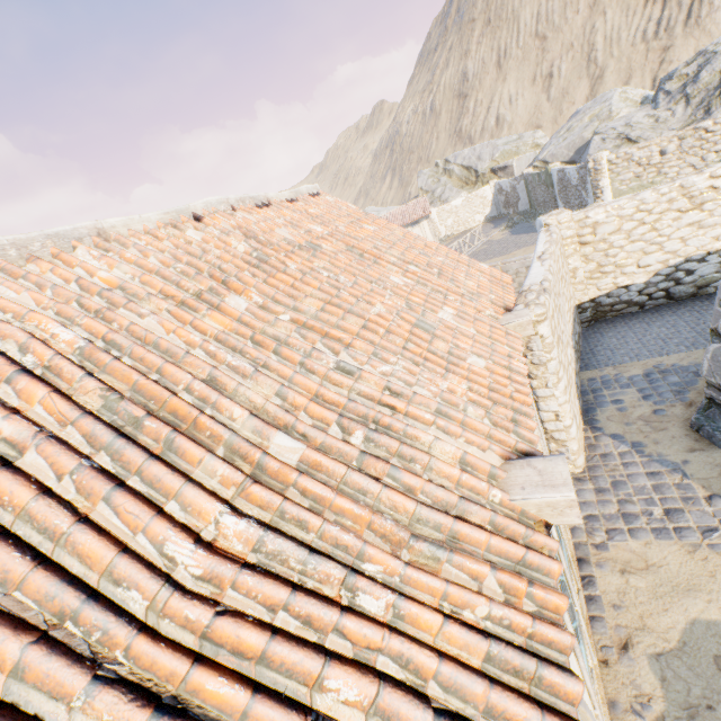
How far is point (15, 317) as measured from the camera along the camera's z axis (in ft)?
7.20

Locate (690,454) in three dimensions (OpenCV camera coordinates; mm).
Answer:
(5074, 1448, 5551)

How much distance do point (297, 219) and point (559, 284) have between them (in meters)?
5.67

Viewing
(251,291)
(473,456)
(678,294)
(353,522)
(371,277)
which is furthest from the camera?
(678,294)

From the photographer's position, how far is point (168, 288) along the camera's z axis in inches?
114

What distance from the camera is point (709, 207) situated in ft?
27.4

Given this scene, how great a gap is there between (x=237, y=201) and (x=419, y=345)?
133 inches

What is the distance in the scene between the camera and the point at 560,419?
5.73 meters

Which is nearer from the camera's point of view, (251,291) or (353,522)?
(353,522)

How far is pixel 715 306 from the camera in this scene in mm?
5594

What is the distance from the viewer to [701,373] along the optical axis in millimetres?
5734

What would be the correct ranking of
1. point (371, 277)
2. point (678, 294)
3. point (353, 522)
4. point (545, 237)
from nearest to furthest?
point (353, 522) < point (371, 277) < point (545, 237) < point (678, 294)

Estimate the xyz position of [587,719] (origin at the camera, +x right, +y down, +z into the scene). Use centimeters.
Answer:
(148, 234, 235)

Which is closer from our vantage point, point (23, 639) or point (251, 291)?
point (23, 639)

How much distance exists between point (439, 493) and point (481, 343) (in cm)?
247

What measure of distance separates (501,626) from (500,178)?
1554 inches

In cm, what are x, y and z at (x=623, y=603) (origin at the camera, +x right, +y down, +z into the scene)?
(311, 287, 426)

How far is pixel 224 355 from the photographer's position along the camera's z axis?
2.52m

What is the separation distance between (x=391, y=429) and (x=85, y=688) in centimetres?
188

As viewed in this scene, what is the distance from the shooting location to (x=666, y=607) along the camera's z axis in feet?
13.3

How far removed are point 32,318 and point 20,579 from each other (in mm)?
1606

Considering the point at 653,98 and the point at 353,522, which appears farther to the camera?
the point at 653,98

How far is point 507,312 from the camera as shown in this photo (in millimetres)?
5070
